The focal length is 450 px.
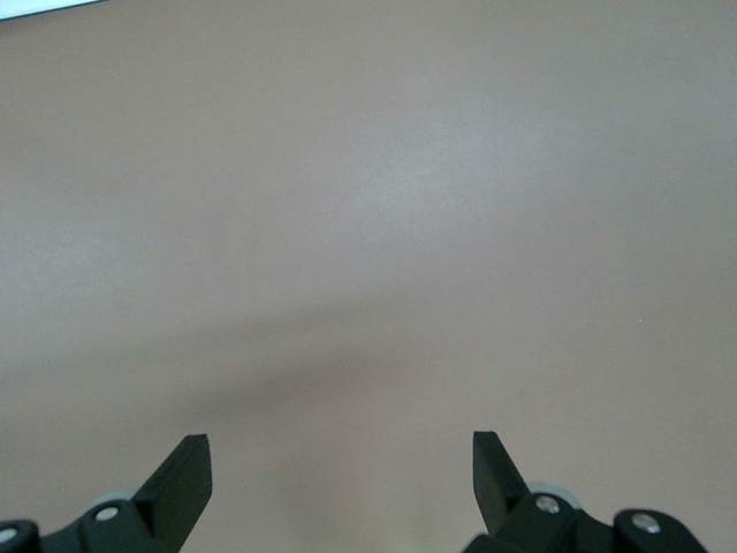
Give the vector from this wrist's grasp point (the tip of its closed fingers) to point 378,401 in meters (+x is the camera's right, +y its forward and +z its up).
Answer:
(0.021, 0.503, -0.124)

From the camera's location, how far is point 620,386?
25.78 inches

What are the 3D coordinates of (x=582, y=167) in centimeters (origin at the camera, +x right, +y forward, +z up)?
(29.9, 62.9, 15.7)

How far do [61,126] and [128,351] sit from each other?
0.342m

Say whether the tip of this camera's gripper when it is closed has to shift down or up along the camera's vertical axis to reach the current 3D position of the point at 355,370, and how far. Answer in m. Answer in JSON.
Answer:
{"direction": "down", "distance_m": 0.077}

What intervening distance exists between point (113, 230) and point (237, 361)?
0.866 feet

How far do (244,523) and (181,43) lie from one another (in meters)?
0.716

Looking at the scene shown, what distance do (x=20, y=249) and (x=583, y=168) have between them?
2.724 ft

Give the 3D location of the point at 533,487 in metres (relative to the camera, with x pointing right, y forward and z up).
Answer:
(0.241, 0.655, -0.310)

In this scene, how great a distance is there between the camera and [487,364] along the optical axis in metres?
0.659

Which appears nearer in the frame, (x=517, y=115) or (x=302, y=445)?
(x=517, y=115)

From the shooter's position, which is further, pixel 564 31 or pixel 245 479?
pixel 245 479

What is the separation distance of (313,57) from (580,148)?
0.398 meters

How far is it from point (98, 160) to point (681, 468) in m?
0.974

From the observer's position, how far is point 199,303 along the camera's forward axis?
659 mm

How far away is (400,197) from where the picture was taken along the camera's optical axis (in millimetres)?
640

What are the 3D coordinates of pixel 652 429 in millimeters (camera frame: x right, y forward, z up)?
(418, 656, -224)

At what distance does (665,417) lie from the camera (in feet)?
2.148

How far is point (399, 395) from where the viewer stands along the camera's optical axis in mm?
665

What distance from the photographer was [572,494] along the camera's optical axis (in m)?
0.665

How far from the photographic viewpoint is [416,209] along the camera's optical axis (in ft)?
2.105

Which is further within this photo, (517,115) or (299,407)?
(299,407)

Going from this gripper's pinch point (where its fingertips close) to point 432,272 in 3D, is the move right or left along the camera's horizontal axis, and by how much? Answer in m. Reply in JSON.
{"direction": "right", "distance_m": 0.100}

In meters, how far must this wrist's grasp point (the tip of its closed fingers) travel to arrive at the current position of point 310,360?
0.510

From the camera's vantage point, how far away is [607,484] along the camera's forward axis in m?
0.664
